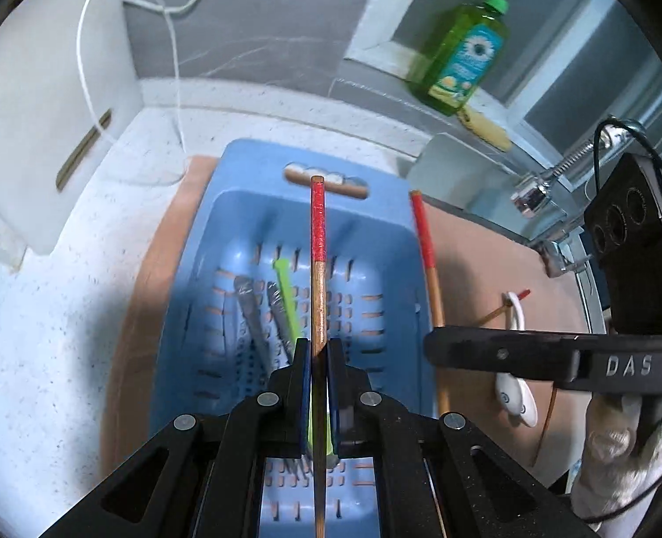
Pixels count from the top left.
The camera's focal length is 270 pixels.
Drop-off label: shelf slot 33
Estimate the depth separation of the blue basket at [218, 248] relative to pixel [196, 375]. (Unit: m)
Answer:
0.037
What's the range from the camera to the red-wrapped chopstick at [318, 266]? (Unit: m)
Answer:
0.125
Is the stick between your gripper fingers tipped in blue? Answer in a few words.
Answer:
No, its tip is red.
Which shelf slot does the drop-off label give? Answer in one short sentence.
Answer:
The label gives shelf slot 33.
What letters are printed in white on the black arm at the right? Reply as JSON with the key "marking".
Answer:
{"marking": "DAS"}
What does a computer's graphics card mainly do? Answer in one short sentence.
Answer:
It processes and renders images for display on a screen.
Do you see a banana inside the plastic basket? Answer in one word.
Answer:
No
